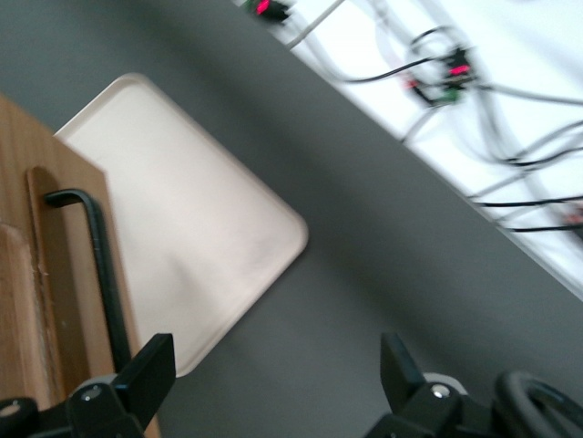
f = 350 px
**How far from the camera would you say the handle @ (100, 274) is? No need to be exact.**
About 206 mm

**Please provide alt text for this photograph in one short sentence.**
A robot gripper faces a grey surface with a cream tray, a wooden panel with a black handle, and cables beyond.

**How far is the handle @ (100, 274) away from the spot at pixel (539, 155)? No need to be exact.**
About 572 mm

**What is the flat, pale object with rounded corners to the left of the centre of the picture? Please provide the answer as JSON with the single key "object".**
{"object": "tray"}

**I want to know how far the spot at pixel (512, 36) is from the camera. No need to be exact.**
About 544 mm

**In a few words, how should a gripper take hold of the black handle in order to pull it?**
Grasp the bar's middle and pull steadily.

